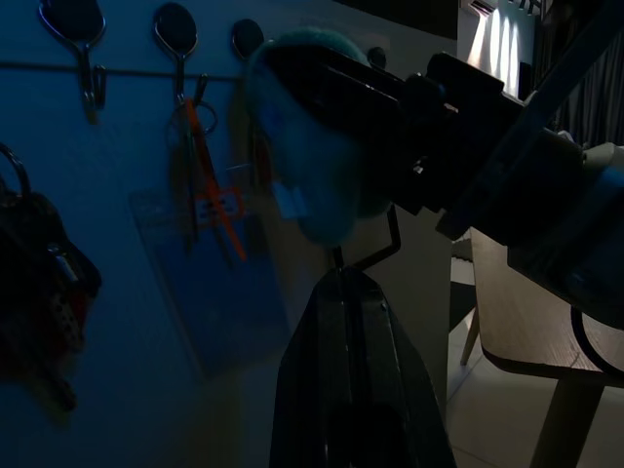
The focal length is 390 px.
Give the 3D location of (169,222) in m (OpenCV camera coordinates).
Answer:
(-0.072, -0.006, 0.200)

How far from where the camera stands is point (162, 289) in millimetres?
203

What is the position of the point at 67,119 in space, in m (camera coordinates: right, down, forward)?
(-0.099, -0.047, 0.160)

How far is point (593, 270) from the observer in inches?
5.26

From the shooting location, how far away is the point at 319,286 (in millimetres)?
97

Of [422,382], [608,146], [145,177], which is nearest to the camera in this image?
[422,382]

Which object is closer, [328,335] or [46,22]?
[328,335]

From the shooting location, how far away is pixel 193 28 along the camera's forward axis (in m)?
0.189

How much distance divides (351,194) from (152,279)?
108 millimetres

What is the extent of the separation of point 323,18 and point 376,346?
243 mm

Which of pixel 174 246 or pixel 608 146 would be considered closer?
pixel 608 146

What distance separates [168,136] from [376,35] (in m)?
0.195

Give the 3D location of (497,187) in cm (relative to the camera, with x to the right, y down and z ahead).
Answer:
(6.5, -1.7, 14.0)

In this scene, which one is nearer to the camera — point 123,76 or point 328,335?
point 328,335

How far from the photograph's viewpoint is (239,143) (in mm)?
220

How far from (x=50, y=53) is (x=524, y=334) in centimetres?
49.8

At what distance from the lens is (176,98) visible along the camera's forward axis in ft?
0.626

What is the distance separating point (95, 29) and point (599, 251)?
20.4 cm

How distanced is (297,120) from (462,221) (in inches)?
3.15

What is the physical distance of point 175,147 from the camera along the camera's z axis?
0.638ft

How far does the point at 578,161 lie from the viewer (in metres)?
0.135

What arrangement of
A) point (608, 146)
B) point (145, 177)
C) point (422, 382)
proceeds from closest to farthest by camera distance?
point (422, 382) < point (608, 146) < point (145, 177)

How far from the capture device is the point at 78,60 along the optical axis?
0.158 meters
